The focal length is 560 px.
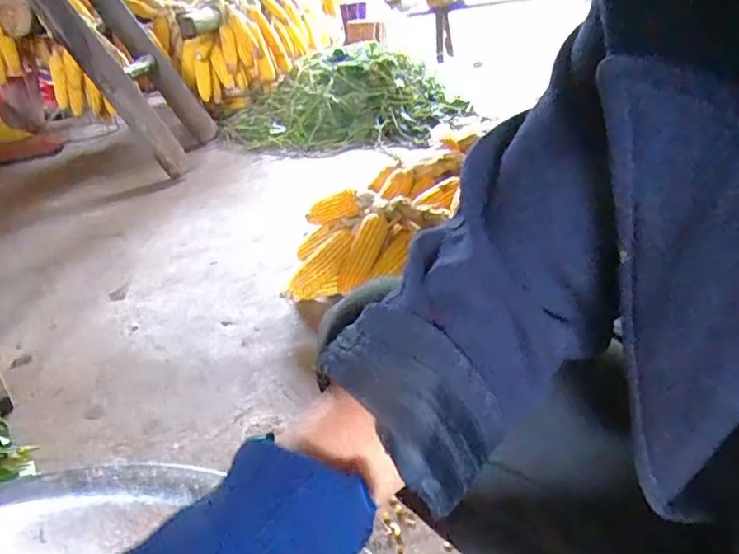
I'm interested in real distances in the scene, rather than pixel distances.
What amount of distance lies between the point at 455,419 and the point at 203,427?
68.1cm

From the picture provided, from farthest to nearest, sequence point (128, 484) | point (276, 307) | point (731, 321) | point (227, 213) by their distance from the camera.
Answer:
point (227, 213) > point (276, 307) > point (128, 484) > point (731, 321)

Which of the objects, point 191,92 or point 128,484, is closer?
point 128,484

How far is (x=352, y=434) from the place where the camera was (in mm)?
252

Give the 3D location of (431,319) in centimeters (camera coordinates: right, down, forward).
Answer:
(3.0, 2.1, 27.6)

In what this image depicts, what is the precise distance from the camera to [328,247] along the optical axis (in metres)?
1.067

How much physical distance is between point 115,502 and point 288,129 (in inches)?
74.58

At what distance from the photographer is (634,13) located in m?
0.198

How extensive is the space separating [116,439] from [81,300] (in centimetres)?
44.2

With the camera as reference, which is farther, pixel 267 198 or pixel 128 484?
pixel 267 198

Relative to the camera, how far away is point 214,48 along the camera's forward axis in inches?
86.08

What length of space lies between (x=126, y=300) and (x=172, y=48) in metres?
1.764

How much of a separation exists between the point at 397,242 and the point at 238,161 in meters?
1.188

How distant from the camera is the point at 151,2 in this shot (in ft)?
7.620

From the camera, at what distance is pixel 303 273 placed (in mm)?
1045

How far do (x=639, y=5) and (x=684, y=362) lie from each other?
12.6 centimetres

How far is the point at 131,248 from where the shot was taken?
140.3cm

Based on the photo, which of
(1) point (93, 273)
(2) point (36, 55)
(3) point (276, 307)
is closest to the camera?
(3) point (276, 307)

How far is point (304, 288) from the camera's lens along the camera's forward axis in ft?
3.451

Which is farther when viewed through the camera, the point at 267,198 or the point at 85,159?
the point at 85,159

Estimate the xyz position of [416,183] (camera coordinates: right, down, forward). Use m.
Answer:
(0.110, -0.219, 1.321)

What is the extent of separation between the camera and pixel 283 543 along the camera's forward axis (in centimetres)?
22.3

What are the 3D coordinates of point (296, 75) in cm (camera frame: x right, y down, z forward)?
(-34.1, -93.6, 259.7)
